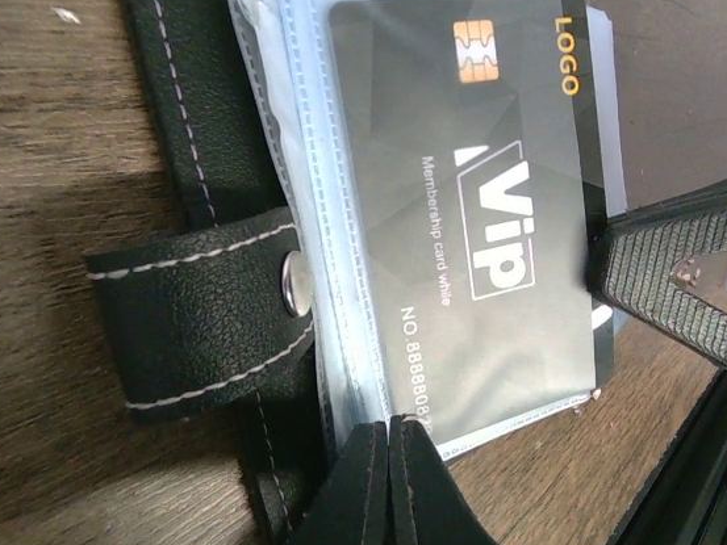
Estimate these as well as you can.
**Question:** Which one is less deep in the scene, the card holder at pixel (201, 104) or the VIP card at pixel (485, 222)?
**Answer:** card holder

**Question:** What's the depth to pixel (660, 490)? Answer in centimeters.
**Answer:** 22.6

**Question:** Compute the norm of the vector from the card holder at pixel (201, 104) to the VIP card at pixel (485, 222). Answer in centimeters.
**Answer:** 5.5

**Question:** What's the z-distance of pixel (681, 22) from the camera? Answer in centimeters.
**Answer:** 24.8

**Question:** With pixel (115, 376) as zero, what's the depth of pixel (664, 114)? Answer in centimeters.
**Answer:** 15.5

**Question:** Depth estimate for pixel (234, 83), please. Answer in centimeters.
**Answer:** 8.0

